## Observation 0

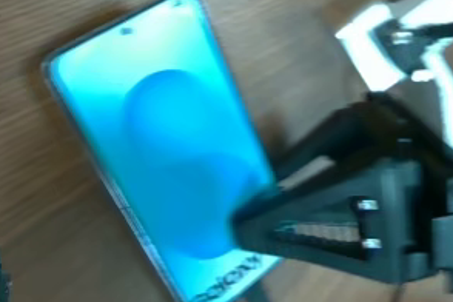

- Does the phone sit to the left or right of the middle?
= left
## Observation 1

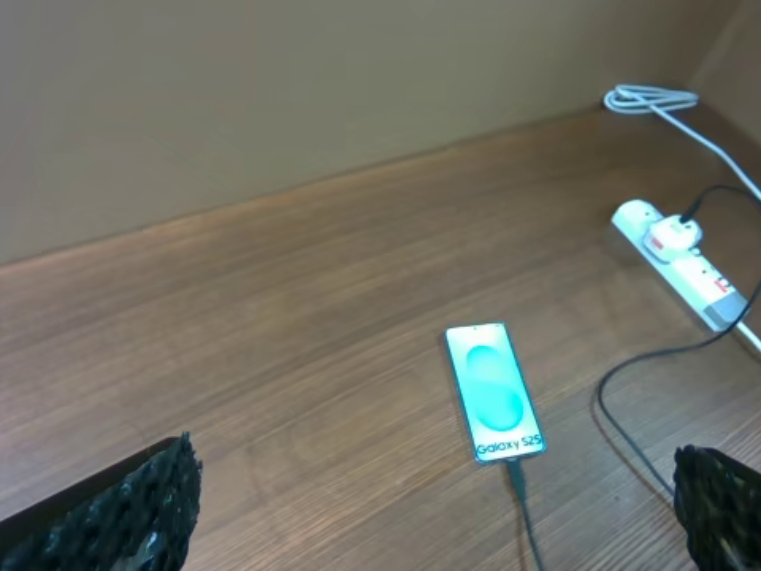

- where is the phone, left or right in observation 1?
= right
